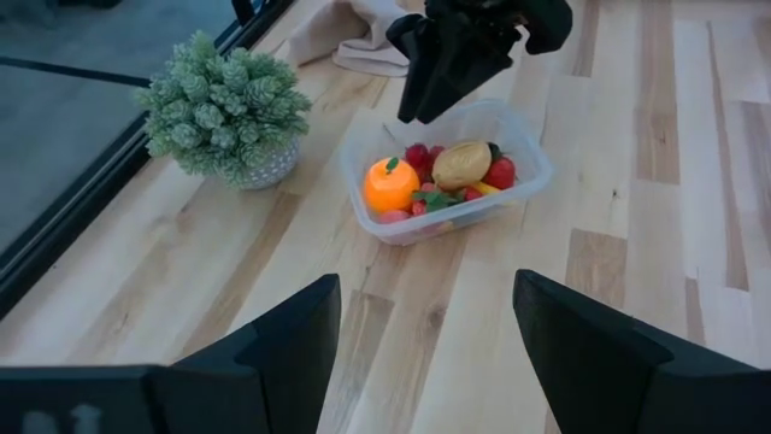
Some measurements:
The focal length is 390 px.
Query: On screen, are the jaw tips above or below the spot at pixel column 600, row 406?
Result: In the picture, the jaw tips are above the spot at pixel column 600, row 406.
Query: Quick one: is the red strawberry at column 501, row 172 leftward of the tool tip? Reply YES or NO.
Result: NO
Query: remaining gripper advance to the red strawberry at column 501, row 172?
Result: I'd say 26.8cm.
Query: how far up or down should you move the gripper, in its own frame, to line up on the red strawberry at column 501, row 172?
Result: Go 2.8cm down.
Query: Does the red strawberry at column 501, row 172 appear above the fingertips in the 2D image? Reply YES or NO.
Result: YES.
